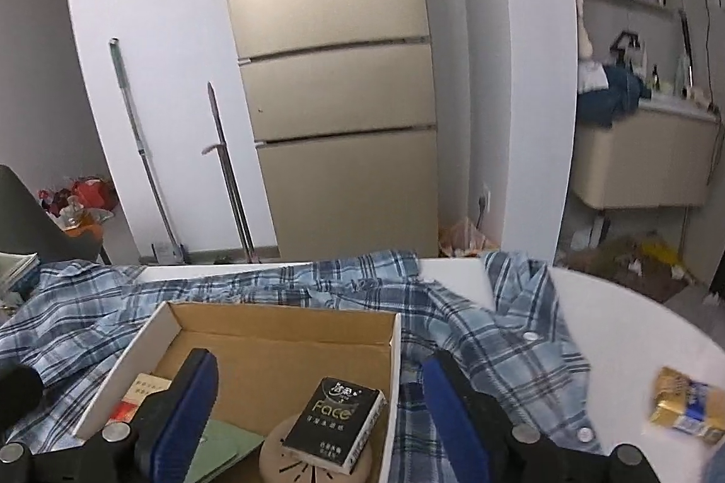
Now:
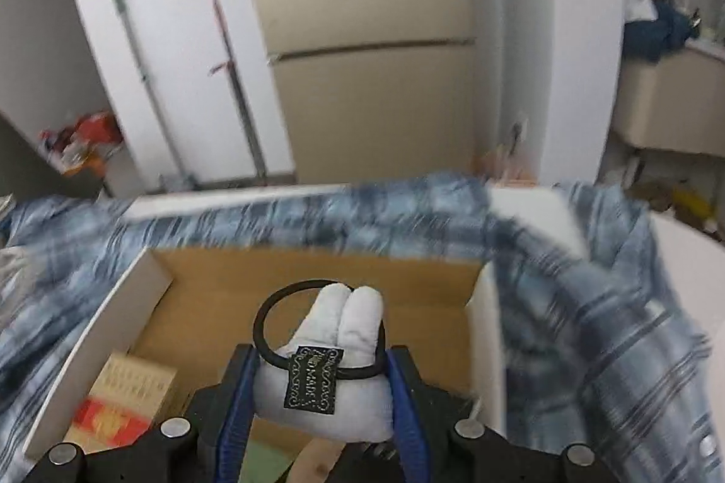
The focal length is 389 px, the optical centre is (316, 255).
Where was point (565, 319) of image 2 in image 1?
[456, 346]
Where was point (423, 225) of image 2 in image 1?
[365, 288]
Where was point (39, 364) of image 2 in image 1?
[74, 384]
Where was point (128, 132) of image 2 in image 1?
[122, 200]
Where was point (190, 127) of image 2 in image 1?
[182, 201]
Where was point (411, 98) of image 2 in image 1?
[381, 180]
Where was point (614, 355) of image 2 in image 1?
[481, 367]
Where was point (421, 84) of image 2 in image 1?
[390, 167]
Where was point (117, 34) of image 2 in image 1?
[118, 107]
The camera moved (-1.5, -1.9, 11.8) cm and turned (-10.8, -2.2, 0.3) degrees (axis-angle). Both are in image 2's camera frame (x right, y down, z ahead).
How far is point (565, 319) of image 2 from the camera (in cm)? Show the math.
In image 1: (456, 346)
Lens distortion: too large to triangulate
Depth by eye: about 19.0 cm
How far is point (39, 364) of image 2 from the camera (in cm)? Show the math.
In image 1: (74, 384)
Lens distortion: too large to triangulate
Depth by eye: about 25.6 cm
